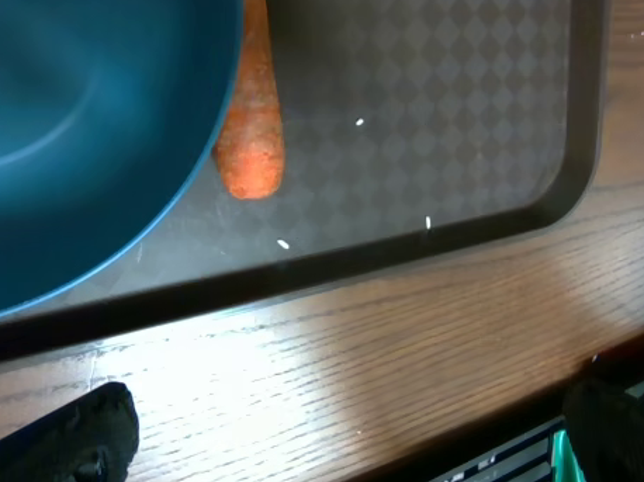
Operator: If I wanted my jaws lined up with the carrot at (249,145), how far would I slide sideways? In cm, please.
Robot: Left: 3.8 cm.
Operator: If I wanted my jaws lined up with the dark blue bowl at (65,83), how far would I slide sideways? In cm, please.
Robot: Left: 10.7 cm.
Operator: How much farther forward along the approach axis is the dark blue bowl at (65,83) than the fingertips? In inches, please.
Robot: Approximately 4.3 in.
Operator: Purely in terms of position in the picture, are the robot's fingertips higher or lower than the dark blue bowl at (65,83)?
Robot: Lower.
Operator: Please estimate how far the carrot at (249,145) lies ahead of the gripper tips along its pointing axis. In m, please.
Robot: Approximately 0.104 m.
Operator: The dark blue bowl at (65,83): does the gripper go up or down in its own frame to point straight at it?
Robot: Up.
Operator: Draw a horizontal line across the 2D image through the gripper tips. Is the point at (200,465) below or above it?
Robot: Below.
